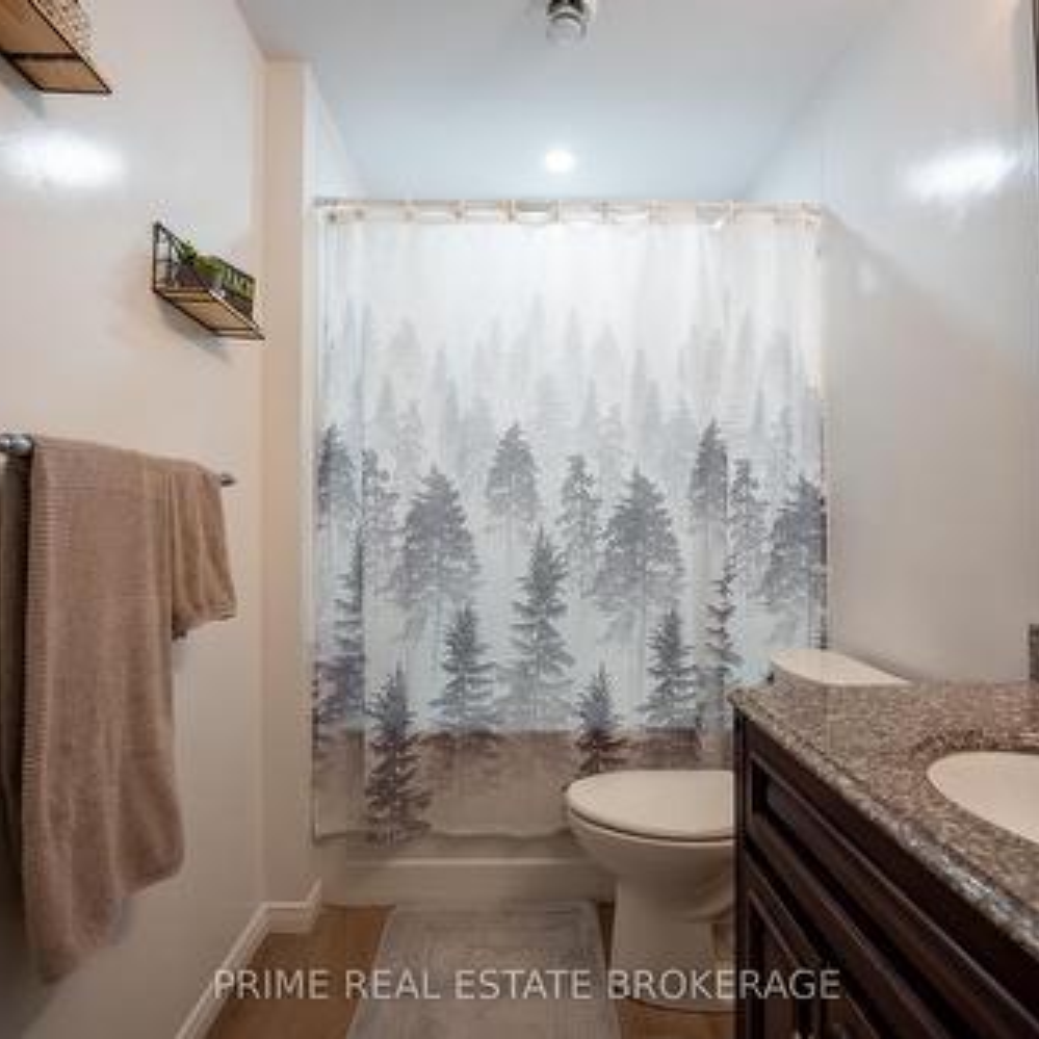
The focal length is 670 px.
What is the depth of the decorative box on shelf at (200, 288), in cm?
135.5
